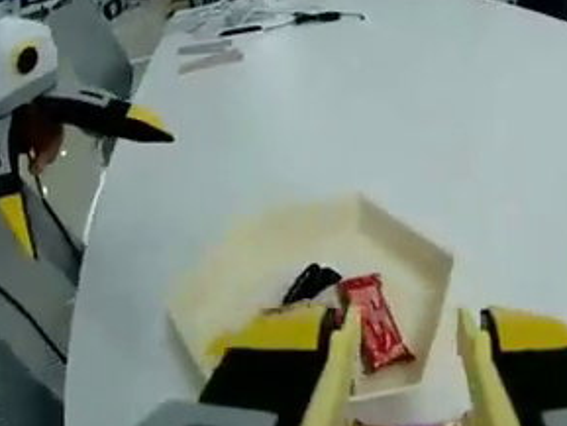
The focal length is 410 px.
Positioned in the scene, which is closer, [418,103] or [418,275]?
[418,275]

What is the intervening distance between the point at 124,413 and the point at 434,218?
32.5 centimetres

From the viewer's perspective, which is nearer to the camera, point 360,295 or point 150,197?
point 360,295

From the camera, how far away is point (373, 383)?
24.9 centimetres

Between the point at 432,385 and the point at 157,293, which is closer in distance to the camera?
the point at 432,385

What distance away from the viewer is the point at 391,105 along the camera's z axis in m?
0.59

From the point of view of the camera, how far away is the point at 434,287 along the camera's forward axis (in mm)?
298

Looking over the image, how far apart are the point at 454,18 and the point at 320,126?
74.7 centimetres

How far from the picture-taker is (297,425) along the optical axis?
0.07 metres

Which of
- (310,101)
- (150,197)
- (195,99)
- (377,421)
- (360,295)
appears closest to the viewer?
(377,421)

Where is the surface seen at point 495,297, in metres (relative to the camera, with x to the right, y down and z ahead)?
(0.160, 0.073, 0.291)

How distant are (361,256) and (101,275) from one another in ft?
0.84

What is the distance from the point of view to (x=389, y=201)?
411 mm

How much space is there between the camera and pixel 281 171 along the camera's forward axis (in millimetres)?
483

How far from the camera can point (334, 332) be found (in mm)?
100

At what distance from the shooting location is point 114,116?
0.35 m

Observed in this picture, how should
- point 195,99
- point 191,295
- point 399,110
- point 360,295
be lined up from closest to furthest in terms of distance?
point 360,295 < point 191,295 < point 399,110 < point 195,99

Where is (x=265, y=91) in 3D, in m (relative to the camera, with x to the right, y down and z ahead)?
(-0.035, -0.204, 0.691)

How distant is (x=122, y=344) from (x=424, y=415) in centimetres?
23.4

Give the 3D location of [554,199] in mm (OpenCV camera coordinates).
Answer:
(276, -5, 362)

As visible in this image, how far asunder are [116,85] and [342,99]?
45.72 inches

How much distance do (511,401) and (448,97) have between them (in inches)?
23.88

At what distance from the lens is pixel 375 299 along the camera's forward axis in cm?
29.5
